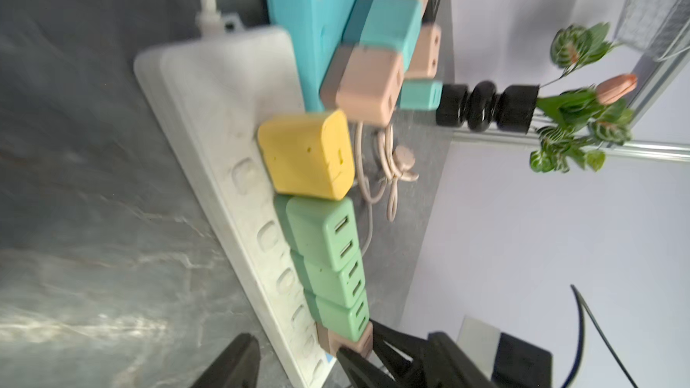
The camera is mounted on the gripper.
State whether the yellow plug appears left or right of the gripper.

left

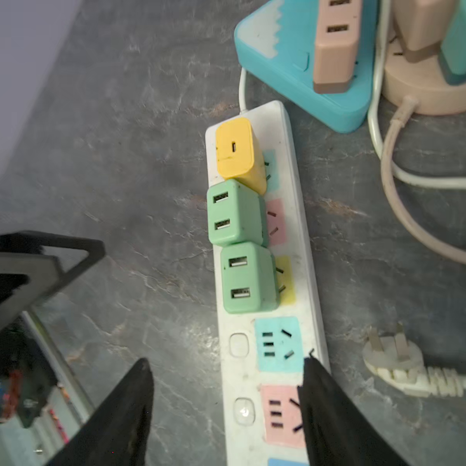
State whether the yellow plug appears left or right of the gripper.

right

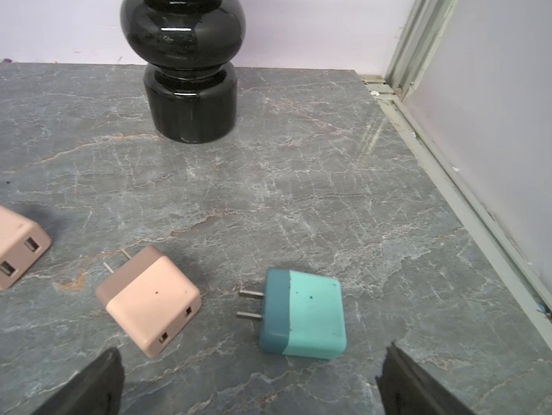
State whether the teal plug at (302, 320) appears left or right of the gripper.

right

